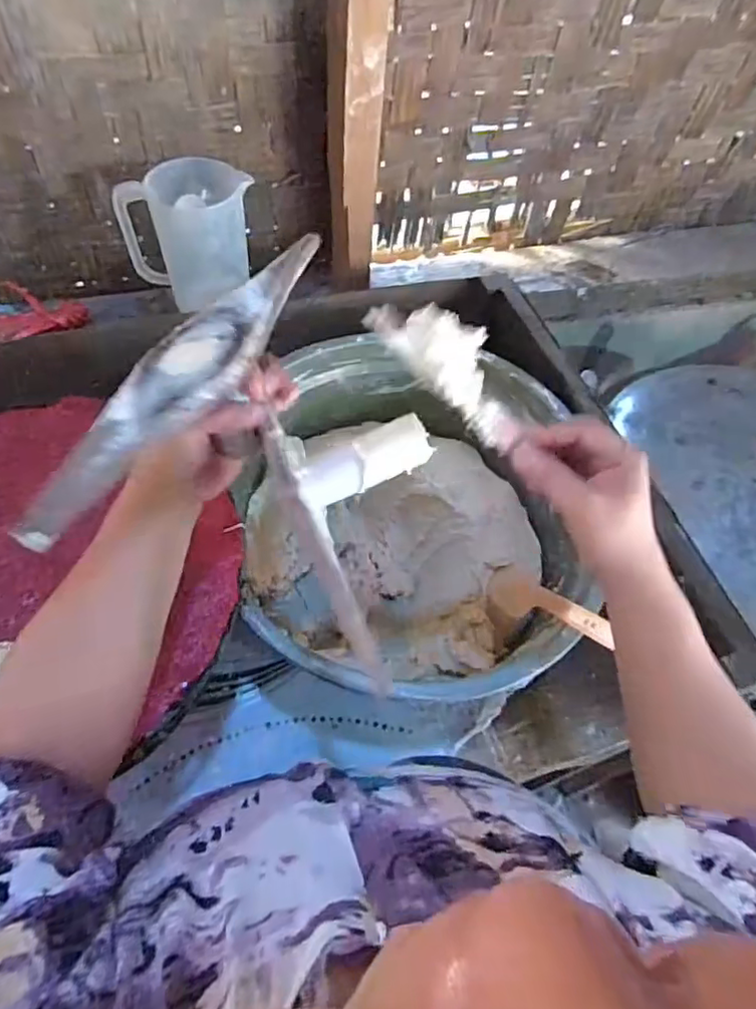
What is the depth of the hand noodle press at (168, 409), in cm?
39.9
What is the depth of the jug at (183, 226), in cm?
75.8
